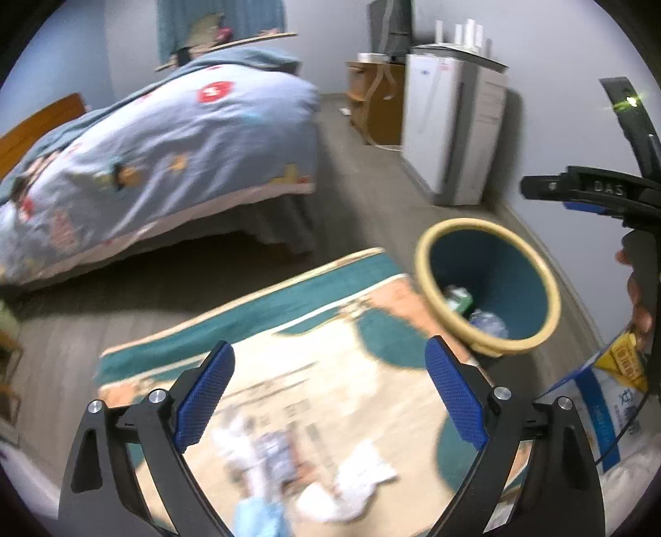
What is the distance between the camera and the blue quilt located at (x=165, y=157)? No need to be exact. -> Somewhere near 41 cm.
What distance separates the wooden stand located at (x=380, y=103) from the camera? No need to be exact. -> Maybe 112 cm.
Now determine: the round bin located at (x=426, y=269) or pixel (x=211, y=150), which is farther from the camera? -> Looks like pixel (x=211, y=150).
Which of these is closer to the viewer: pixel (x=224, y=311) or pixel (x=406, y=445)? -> pixel (x=406, y=445)
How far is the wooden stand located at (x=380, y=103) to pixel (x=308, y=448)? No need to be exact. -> The distance is about 143 cm.
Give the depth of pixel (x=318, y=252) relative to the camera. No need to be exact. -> Estimated at 75 cm.
